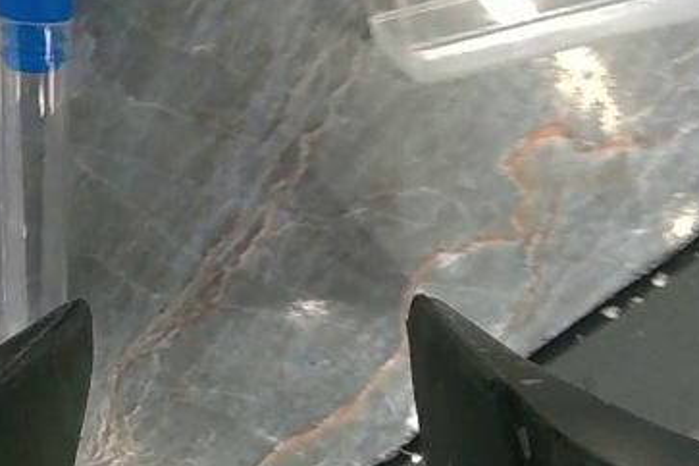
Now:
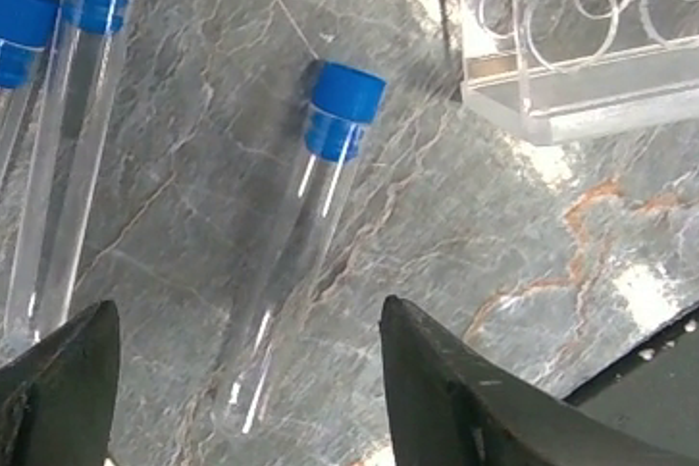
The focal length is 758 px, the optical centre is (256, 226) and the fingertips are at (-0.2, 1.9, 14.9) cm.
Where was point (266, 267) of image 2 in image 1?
[174, 231]
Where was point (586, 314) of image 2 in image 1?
[538, 270]
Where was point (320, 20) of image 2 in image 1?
out of view
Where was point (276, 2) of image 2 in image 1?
out of view
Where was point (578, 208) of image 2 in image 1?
[520, 153]
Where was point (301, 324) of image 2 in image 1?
[220, 290]
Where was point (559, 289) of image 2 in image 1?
[505, 244]
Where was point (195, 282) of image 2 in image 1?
[100, 249]
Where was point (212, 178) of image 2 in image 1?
[105, 136]
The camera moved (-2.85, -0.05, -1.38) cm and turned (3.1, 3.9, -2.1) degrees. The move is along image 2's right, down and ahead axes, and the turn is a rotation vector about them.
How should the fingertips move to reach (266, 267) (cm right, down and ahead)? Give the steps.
In image 1: (174, 231)
Lens distortion: small
With the camera's turn undone = (174, 231) rotated by (-3.1, -3.9, 2.1) degrees = (120, 268)
Shift in x = 120 - 266 = -146 px
Pixels from centre = 120 - 256 = -136 px
Depth = (focal length * move right - pixels from centre * move ahead) / shift = (758 * (-2.85) - (-136) * (-1.38)) / (-146) = (-2160.3 - 187.68) / (-146) = -2347.98 / (-146) = 16.1 cm
Right of the camera = (x - centre x) * depth / focal length = (266 - 256) * 16.1 / 758 = 0.2 cm
Down from the camera = (y - centre y) * depth / focal length = (267 - 226) * 16.1 / 758 = 0.9 cm
From the fingertips = (right, down, depth) - fingertips = (0.2, 0.9, 16.1) - (-0.2, 1.9, 14.9) = (0.4, -1.0, 1.2) cm
If I closed now, would that point be between the fingertips? maybe
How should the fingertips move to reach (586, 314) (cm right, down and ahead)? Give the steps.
In image 1: (538, 270)
Lens distortion: small
With the camera's turn undone = (538, 270) rotated by (-3.1, -3.9, 2.1) degrees = (479, 319)
Shift in x = 479 - 586 = -107 px
Pixels from centre = 479 - 256 = 223 px
Depth = (focal length * move right - pixels from centre * move ahead) / shift = (758 * (-2.85) - 223 * (-1.38)) / (-107) = (-2160.3 - (-307.74)) / (-107) = -1852.56 / (-107) = 17.3 cm
Right of the camera = (x - centre x) * depth / focal length = (586 - 256) * 17.3 / 758 = 7.5 cm
Down from the camera = (y - centre y) * depth / focal length = (314 - 226) * 17.3 / 758 = 2.0 cm
From the fingertips = (right, down, depth) - fingertips = (7.5, 2.0, 17.3) - (-0.2, 1.9, 14.9) = (7.7, 0.1, 2.4) cm
If I closed now, would that point be between the fingertips? no
